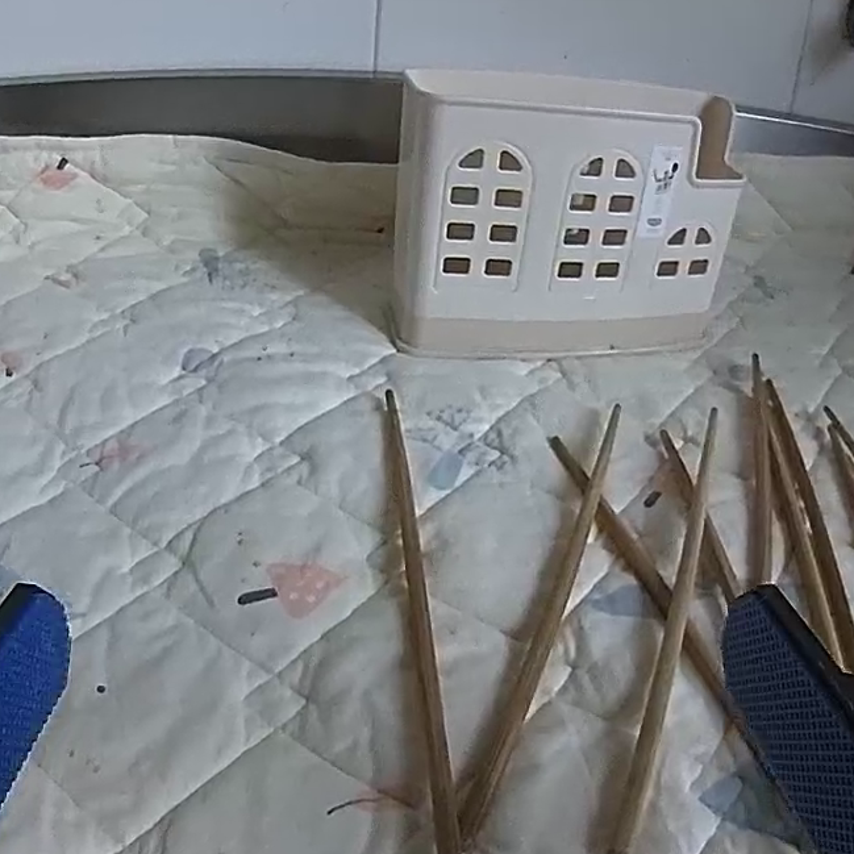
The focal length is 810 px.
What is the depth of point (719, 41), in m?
0.54
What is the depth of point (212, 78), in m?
0.51
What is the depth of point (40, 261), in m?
0.51
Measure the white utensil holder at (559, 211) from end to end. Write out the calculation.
Actual size ≈ 15.7 cm
Opposite edges: (562, 354), (574, 78)
Apparent size = √((574 − 562)² + (354 − 78)²) = 276 px
